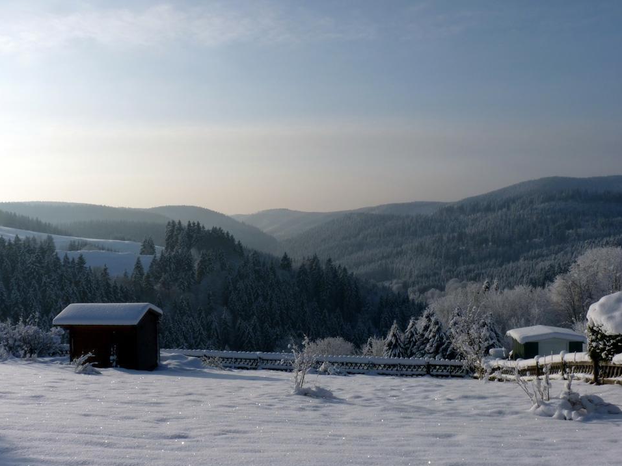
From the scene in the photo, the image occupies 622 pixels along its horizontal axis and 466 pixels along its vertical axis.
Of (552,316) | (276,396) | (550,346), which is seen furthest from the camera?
(552,316)

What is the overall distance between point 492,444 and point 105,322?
18.1m

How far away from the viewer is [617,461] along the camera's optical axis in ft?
20.0

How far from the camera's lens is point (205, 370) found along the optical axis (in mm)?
20771

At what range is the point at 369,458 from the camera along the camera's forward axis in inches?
241

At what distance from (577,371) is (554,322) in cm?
6043

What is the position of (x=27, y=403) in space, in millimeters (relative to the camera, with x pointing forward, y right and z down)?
(8510, -4361, 2619)

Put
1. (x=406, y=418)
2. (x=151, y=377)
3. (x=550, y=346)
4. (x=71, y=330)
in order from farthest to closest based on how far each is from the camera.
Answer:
1. (x=550, y=346)
2. (x=71, y=330)
3. (x=151, y=377)
4. (x=406, y=418)

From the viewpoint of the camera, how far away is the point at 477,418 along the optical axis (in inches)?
352

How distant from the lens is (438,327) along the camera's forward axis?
4432 cm

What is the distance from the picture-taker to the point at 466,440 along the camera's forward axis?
7111mm

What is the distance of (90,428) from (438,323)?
40.1m

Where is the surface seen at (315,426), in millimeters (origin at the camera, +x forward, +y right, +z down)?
(7977, 61, 2784)

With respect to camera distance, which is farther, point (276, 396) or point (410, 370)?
point (410, 370)

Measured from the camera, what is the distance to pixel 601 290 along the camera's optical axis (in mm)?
56437

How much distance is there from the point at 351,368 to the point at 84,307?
11.1 metres

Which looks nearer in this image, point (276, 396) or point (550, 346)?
point (276, 396)

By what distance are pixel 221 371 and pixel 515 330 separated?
1541 centimetres

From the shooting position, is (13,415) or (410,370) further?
(410,370)

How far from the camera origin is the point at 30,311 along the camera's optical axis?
238ft

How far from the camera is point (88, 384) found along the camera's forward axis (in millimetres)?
12205

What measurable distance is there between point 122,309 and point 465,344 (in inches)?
538

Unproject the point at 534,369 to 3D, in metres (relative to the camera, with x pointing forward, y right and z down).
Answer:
(14.92, 6.01, 3.68)
